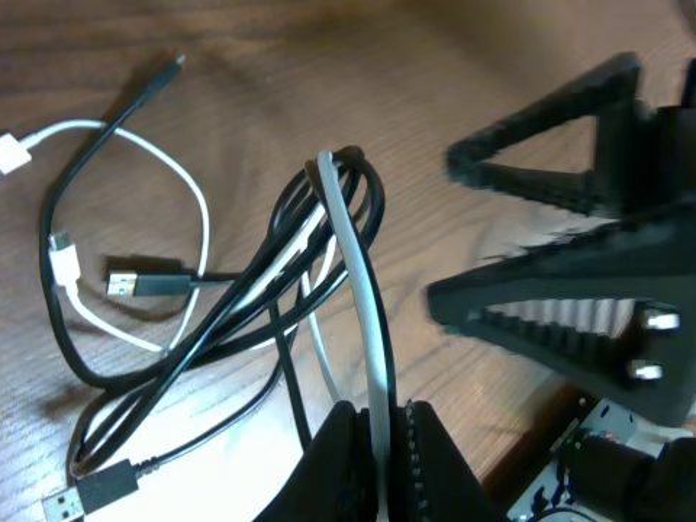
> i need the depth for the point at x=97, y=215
24.8 cm
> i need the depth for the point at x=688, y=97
15.0 cm
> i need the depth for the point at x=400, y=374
34.7 cm
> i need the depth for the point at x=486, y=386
39.3 cm
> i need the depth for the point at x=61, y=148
24.0 cm
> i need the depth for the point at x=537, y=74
41.8 cm
